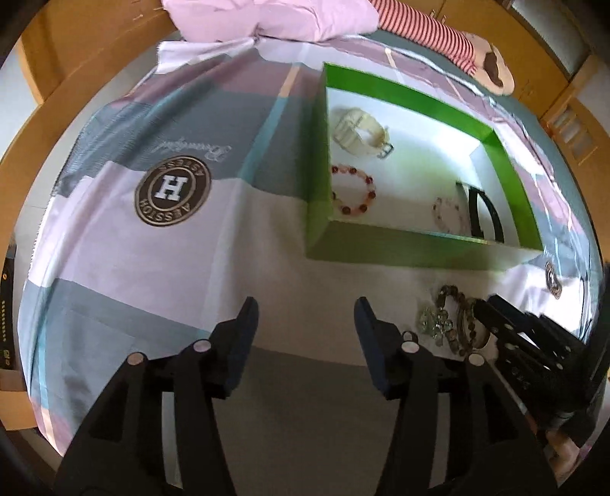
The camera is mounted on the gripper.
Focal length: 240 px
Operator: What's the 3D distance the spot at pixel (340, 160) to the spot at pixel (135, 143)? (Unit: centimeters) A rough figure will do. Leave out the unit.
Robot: 23
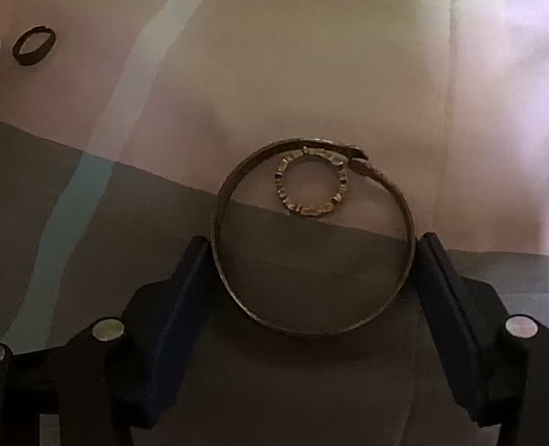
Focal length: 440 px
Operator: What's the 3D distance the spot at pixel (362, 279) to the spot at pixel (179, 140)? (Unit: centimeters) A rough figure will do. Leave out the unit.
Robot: 7
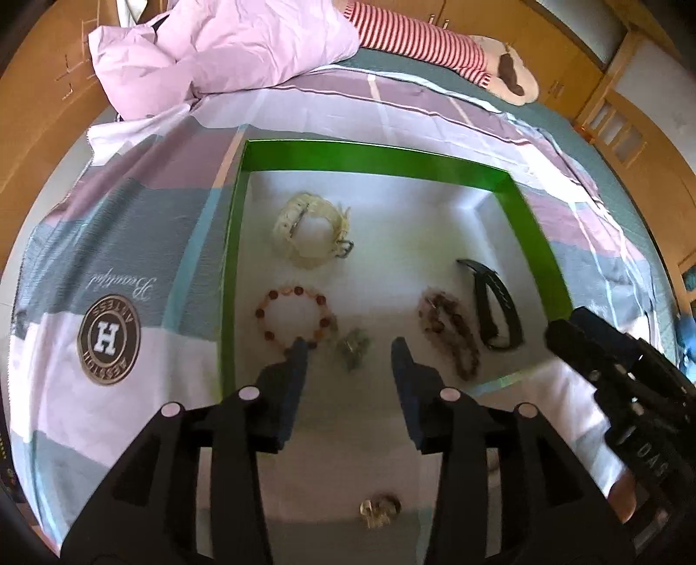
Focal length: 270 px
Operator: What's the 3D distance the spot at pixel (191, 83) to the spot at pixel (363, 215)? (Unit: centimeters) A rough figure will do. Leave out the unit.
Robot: 31
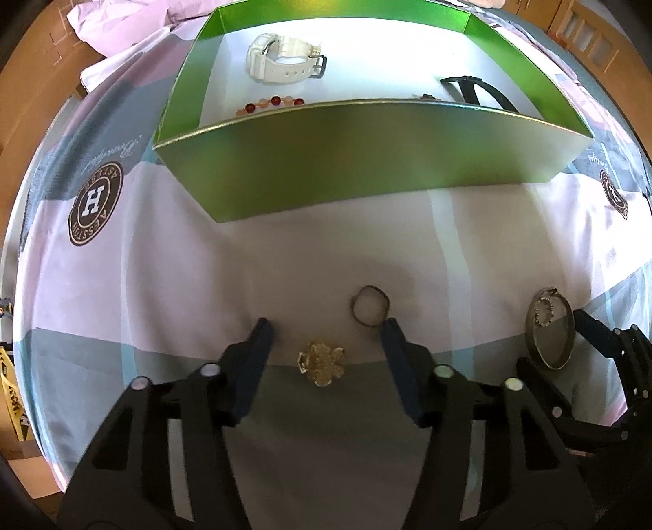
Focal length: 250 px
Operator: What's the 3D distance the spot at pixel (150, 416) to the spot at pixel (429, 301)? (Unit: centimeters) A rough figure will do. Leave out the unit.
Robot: 14
